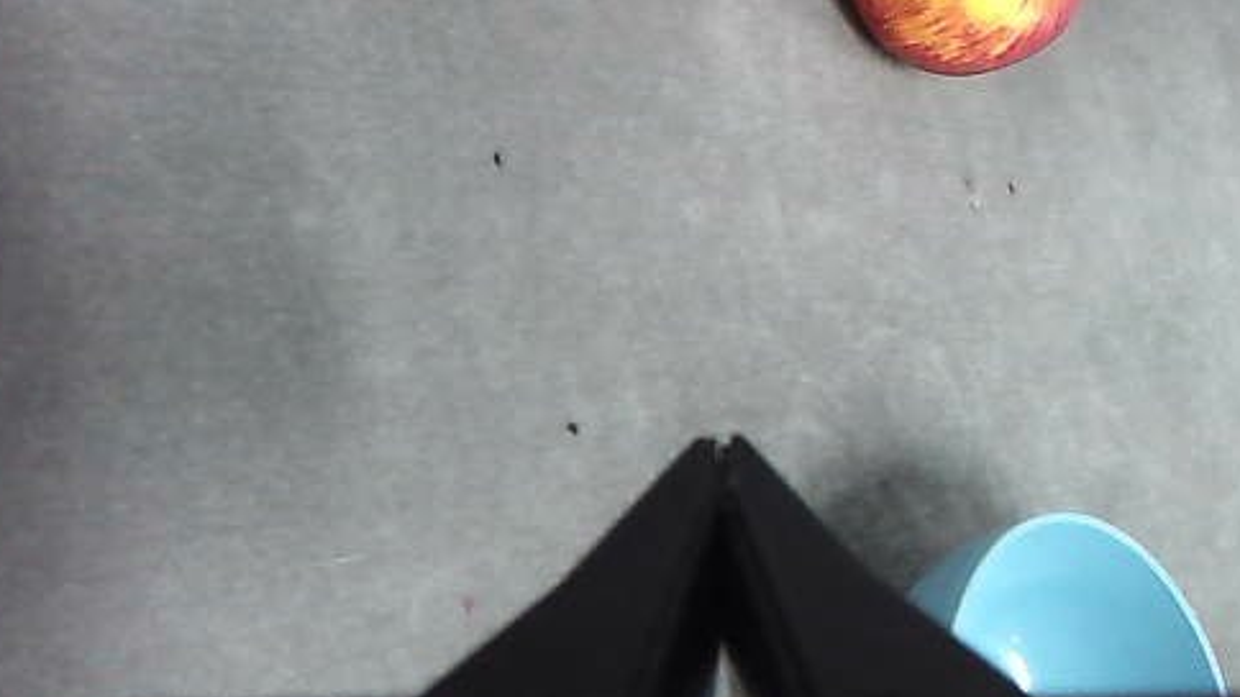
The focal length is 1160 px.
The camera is 25.5 centimetres above the table.
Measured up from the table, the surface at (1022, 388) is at 0.0 centimetres.
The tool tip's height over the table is 14.8 centimetres.
